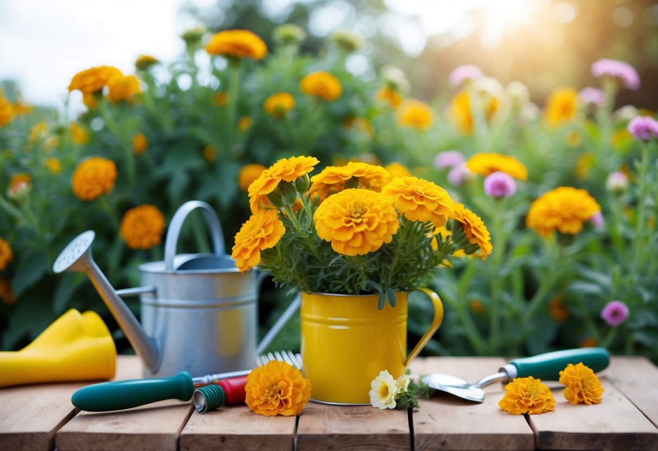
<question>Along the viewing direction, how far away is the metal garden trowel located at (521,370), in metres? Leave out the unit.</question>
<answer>0.987</answer>
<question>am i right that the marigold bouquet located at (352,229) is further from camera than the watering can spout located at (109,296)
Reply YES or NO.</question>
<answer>NO</answer>
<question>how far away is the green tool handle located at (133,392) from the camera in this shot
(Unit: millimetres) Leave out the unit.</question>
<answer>894</answer>
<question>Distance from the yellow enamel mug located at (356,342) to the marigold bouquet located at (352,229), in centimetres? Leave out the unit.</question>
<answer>14.0</answer>
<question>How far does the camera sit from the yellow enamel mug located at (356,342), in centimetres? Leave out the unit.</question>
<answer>91.5</answer>
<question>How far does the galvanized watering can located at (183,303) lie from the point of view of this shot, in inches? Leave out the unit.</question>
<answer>38.9</answer>
